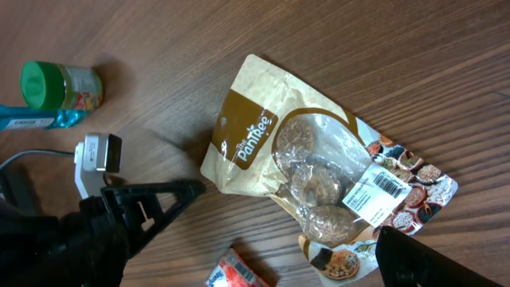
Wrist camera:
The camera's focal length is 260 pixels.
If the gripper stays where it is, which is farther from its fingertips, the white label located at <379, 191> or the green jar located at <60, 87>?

green jar

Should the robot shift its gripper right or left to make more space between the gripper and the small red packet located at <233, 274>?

right

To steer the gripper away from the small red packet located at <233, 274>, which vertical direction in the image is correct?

up

